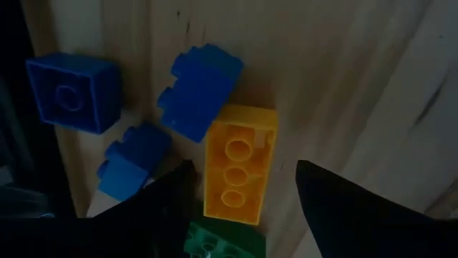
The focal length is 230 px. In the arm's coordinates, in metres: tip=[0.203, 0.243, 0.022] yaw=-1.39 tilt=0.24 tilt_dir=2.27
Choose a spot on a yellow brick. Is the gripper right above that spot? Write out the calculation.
Yellow brick: pixel (238, 172)
Spot straight below the gripper: (252, 168)
Offset right in the picture ≈ -0.007 m
Offset up in the picture ≈ -0.005 m
Picture right, in the arm's axes = (cos(yaw), sin(yaw)) = (cos(-1.39), sin(-1.39)) = (0.180, -0.984)
Picture up, in the arm's axes = (-sin(yaw), cos(yaw)) = (0.984, 0.180)
Move = offset right × picture right + offset up × picture up = -0.007 × (0.180, -0.984) + (-0.005) × (0.984, 0.180) = (-0.006, 0.006) m
Target = tip + move = (0.203, 0.243) + (-0.006, 0.006) = (0.197, 0.249) m
Length of the move = √((-0.006)² + 0.006²) = 0.008 m
Lined up (within 0.02 m)? 0.008 < 0.02, so yes
